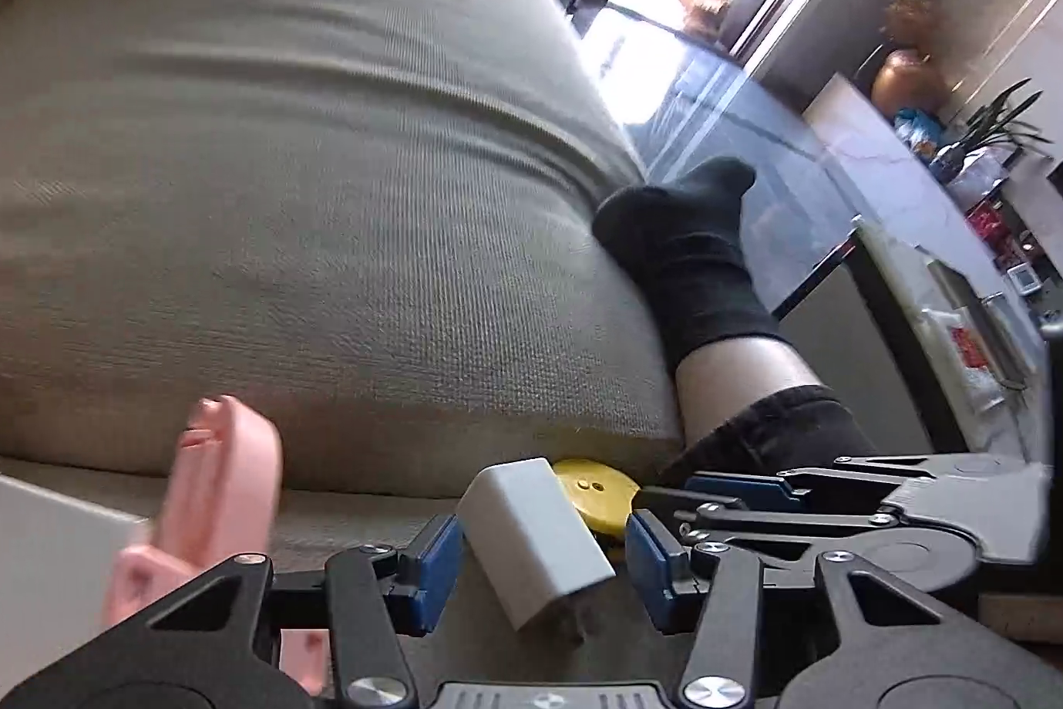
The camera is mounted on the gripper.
Depth of the pink phone holder from the viewer?
(a) 253 millimeters (b) 132 millimeters (c) 484 millimeters
(b) 132 millimeters

I need the width of the white charger block near (537, 552).
(a) 36 millimeters (b) 69 millimeters
(a) 36 millimeters

Calculate the distance from the white charger block near (537, 552) to the pink phone holder near (216, 514).
(a) 95 millimeters (b) 157 millimeters
(a) 95 millimeters

